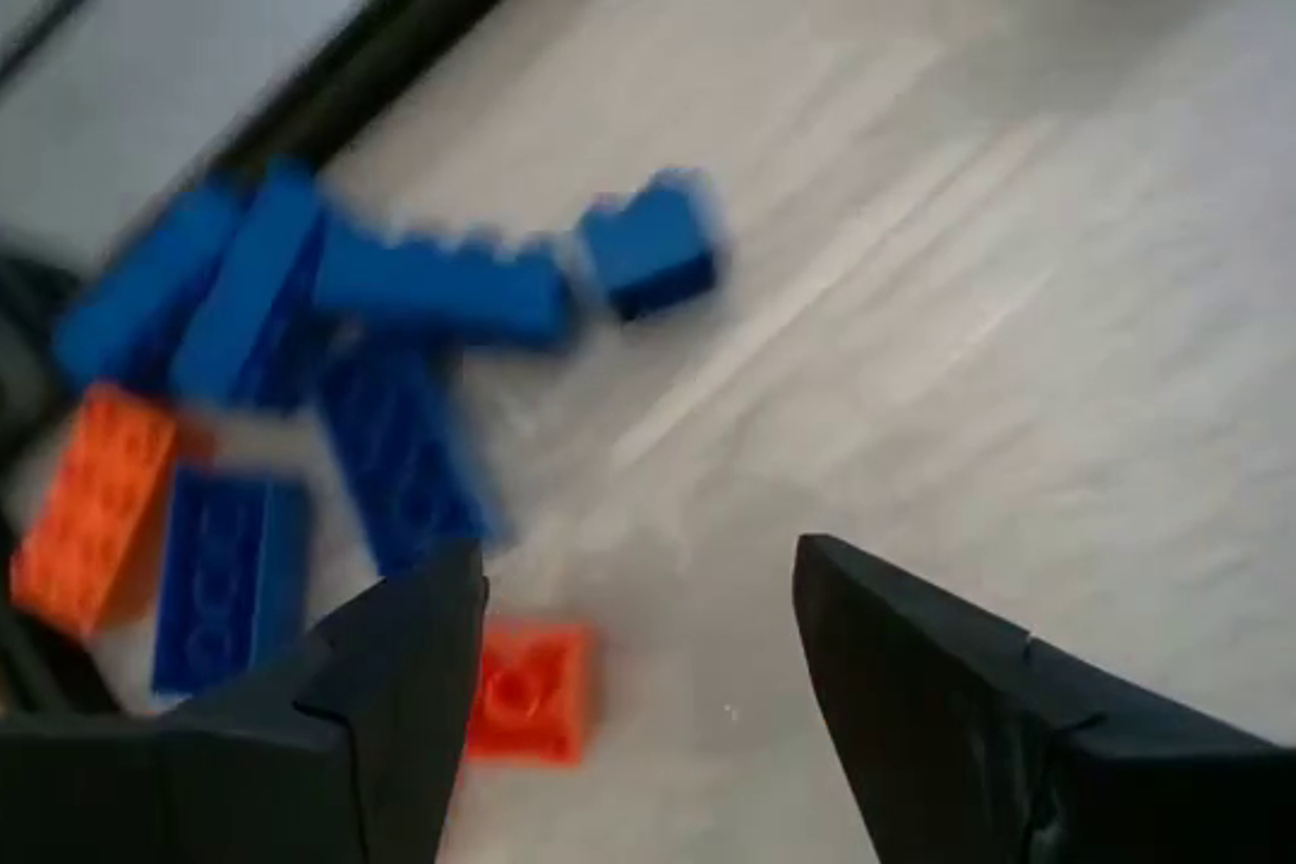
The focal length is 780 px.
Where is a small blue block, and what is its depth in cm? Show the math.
Position in the image: (238, 517)
Opposite edges: (164, 579), (303, 593)
Size in pixels = sqrt((303 - 164)^2 + (593 - 579)^2) = 140 px
True size: about 3.8 cm
Distance = focal length * true size / size in pixels = 780 * 3.8 / 140 = 21.2 cm
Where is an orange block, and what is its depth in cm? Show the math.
Position in the image: (531, 711)
Opposite edges: (525, 762), (539, 623)
Size in pixels = sqrt((539 - 525)^2 + (762 - 623)^2) = 140 px
True size: about 3.4 cm
Distance = focal length * true size / size in pixels = 780 * 3.4 / 140 = 18.9 cm
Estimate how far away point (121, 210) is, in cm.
26.2
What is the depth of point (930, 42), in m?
0.204
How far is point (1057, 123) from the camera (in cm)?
19.4
